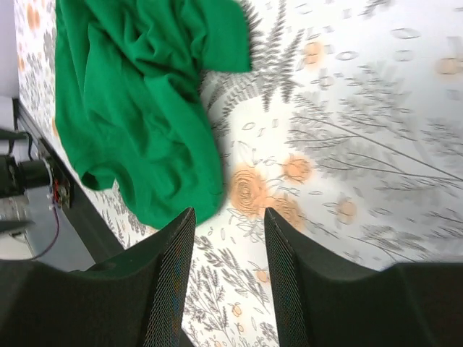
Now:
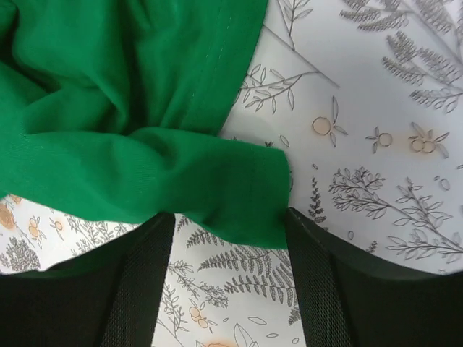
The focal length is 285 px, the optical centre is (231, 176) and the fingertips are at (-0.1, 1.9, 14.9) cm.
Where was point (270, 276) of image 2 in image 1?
[242, 80]
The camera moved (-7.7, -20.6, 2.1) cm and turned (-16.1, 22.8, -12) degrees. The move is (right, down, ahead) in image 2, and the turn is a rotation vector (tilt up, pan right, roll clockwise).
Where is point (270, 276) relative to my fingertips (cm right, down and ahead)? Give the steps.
Match in image 1: (242, 80)
Lens distortion: small
With the camera's turn undone = (242, 80) rotated by (16.1, -22.8, 12) degrees = (151, -39)
Disparity in y = -39 - 276 = -315 px
Pixels from centre = -39 - 176 = -215 px
Depth = (focal length · move down - pixels from centre · move ahead) / disparity = (285 · (-20.6) - (-215) · 2.1) / (-315) = (-5871 - (-451.5)) / (-315) = -5419.5 / (-315) = 17.2 cm
Right of the camera = (x - centre x) · depth / focal length = (270 - 231) · 17.2 / 285 = 2.4 cm
Down from the camera = (y - centre y) · depth / focal length = (276 - 176) · 17.2 / 285 = 6.0 cm
Offset = (right, down, depth) - fingertips = (2.4, 6.0, 17.2) - (-0.1, 1.9, 14.9) = (2.5, 4.1, 2.3) cm
Would closing now pinch that exact spot? no
